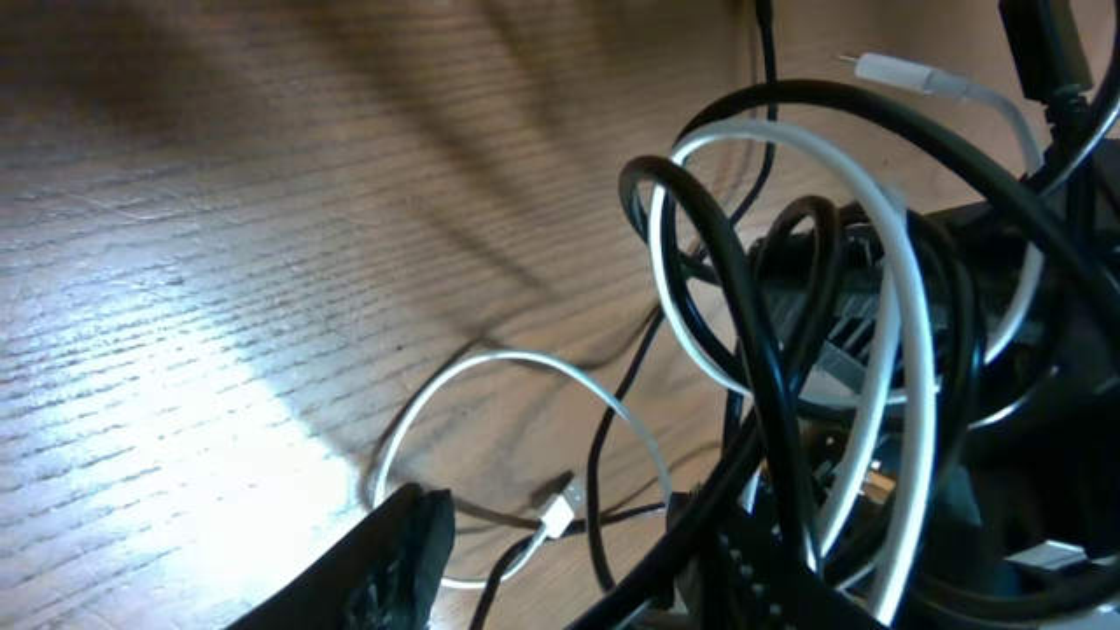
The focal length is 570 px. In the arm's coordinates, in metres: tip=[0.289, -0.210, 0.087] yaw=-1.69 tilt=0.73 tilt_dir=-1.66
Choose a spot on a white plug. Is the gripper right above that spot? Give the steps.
White plug: at (560, 513)
Spot straight below the gripper: (334, 324)
Offset right in the picture ~ 0.086 m
Offset up in the picture ~ -0.127 m
Picture right, in the arm's axes = (cos(yaw), sin(yaw)) = (cos(-1.69), sin(-1.69)) = (-0.119, -0.993)
Picture up, in the arm's axes = (-sin(yaw), cos(yaw)) = (0.993, -0.119)
Move = offset right * picture right + offset up * picture up = 0.086 * (-0.119, -0.993) + (-0.127) * (0.993, -0.119) = (-0.136, -0.070) m
Goal = tip + move = (0.289, -0.210) + (-0.136, -0.070) = (0.153, -0.280) m
Distance to move = sqrt((-0.136)**2 + (-0.070)**2) = 0.153 m
Lined up (within 0.02 m)? 0.153 >= 0.02, so no
